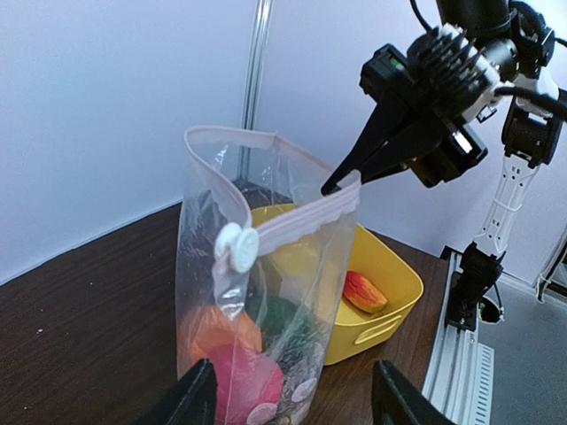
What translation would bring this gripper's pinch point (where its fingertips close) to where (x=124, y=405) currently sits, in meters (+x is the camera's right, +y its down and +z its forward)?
(-0.214, 0.183, 0.198)

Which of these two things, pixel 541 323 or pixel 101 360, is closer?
pixel 101 360

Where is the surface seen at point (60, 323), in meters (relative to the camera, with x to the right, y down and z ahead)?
(-0.376, 0.166, 0.368)

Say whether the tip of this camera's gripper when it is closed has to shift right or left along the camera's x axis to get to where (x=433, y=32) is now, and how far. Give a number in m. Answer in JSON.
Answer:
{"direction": "right", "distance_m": 0.058}

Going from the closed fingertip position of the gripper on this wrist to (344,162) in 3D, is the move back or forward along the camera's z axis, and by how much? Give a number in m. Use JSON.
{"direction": "forward", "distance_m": 0.094}

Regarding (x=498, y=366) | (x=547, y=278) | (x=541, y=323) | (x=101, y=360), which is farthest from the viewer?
(x=547, y=278)

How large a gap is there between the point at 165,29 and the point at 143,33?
0.198 ft

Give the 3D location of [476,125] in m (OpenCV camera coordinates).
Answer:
(0.462, -0.240, 0.620)

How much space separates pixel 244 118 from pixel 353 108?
0.366 m

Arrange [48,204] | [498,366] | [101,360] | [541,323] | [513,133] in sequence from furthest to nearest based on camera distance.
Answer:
[541,323] → [48,204] → [498,366] → [513,133] → [101,360]

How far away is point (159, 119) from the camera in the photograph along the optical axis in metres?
0.656

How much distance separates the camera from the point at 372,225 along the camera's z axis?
85.8 centimetres

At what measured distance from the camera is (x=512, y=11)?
0.155m

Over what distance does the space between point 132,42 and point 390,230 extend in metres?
0.827

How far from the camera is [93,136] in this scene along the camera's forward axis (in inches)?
20.51

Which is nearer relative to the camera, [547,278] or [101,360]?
[101,360]

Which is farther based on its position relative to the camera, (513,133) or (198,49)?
(198,49)

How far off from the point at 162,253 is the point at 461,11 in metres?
0.618

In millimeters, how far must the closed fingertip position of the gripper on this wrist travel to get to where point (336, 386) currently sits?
343

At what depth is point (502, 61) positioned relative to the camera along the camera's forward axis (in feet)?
0.539

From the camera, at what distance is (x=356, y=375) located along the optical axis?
39.6 centimetres

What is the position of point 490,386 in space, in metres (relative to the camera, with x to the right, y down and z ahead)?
(0.336, 0.278, 0.373)

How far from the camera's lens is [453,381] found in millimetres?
389

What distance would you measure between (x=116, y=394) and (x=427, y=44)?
461 mm

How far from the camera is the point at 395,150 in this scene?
0.569 ft

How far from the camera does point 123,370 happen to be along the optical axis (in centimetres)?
33.6

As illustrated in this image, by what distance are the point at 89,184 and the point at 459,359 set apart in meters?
0.813
